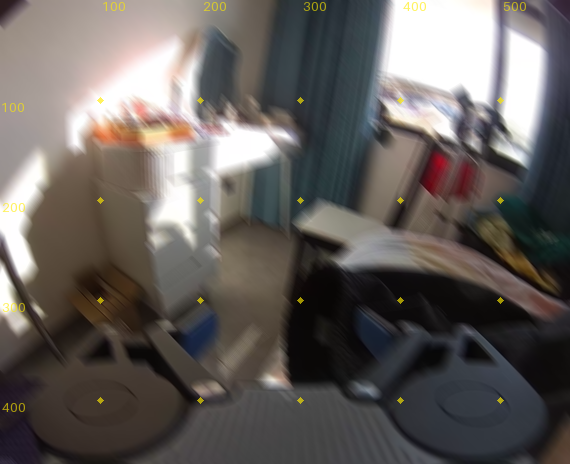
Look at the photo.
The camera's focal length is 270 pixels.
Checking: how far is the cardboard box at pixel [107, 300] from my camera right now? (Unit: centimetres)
92.3 cm
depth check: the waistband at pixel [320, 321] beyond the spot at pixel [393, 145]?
no
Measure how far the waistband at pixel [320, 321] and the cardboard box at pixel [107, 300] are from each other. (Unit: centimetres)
102.1 cm
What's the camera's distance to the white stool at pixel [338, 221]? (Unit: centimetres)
132.7 cm
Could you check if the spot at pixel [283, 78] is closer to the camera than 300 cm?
yes
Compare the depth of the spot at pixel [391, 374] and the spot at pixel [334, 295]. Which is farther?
the spot at pixel [334, 295]
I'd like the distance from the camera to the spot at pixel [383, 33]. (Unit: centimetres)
127.2 cm
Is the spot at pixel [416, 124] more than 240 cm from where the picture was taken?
no
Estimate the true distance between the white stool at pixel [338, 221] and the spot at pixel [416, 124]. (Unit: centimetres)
105.7 cm
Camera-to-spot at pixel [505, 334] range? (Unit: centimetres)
31.7 cm
